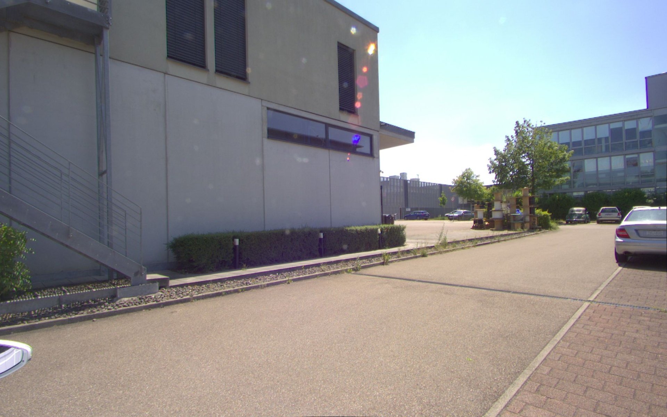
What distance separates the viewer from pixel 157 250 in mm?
8455

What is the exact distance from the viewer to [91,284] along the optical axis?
20.0 feet

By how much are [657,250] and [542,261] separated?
8.33 ft

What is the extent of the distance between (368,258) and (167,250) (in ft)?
18.5

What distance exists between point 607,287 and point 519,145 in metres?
31.5

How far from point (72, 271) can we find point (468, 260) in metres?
10.5

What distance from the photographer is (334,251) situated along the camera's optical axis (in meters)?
11.2

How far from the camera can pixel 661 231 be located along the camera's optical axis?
806 centimetres

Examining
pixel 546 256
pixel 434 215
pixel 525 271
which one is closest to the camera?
pixel 525 271

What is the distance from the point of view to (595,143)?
39054 mm

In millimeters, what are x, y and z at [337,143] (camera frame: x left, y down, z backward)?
(-174, -3140, -15605)

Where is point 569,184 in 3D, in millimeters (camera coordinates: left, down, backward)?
(-27989, -3522, -40496)

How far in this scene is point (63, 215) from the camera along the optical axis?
6.23m

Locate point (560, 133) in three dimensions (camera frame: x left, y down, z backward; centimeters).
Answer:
(-2729, -942, -4107)

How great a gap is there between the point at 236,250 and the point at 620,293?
314 inches

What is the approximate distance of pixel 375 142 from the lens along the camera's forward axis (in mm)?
14688

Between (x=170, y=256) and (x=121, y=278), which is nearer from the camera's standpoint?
(x=121, y=278)

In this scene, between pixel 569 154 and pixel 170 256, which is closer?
pixel 170 256

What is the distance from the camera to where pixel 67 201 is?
638 centimetres

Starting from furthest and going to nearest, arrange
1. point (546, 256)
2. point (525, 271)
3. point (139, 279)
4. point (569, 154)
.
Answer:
point (569, 154), point (546, 256), point (525, 271), point (139, 279)

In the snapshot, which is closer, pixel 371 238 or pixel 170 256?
pixel 170 256

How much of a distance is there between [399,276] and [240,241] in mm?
4125

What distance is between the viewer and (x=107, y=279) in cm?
670
